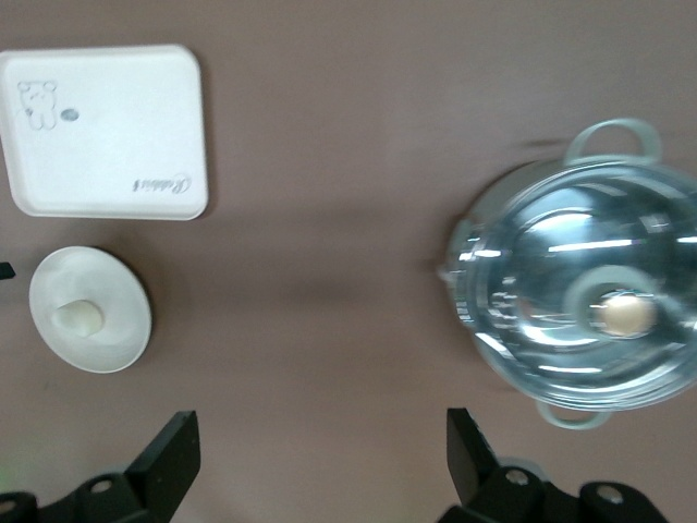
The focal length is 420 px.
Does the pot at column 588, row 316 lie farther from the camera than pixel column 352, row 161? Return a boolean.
False

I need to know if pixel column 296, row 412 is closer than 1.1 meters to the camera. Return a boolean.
True

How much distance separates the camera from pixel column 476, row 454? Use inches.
4.6 inches.

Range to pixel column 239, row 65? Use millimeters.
Maybe 523 millimeters.

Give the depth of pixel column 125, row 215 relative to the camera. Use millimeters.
About 591 millimeters.

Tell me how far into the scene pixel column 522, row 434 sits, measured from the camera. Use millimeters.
Approximately 574 millimeters.

